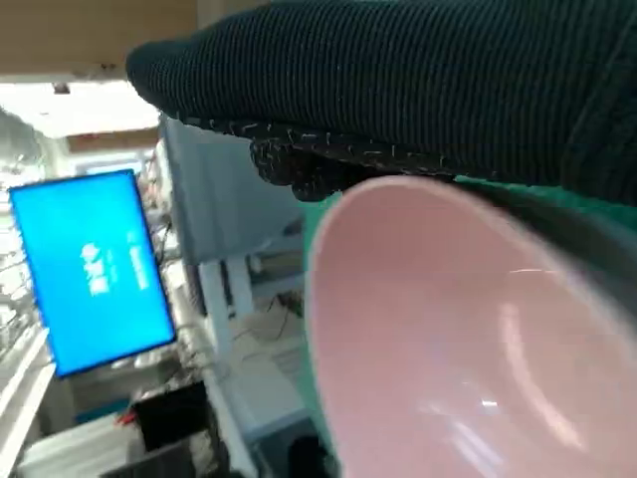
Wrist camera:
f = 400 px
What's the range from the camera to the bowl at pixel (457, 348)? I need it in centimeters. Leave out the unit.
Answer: 13.7
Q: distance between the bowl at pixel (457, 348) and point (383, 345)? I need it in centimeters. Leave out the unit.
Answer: 2.5
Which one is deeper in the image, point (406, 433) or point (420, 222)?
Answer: point (406, 433)
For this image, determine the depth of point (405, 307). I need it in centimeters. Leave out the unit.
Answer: 13.4
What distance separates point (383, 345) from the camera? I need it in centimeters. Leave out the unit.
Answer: 13.9
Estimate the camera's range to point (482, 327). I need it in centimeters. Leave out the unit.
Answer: 13.0
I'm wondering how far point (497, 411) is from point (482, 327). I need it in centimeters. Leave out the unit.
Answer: 2.9
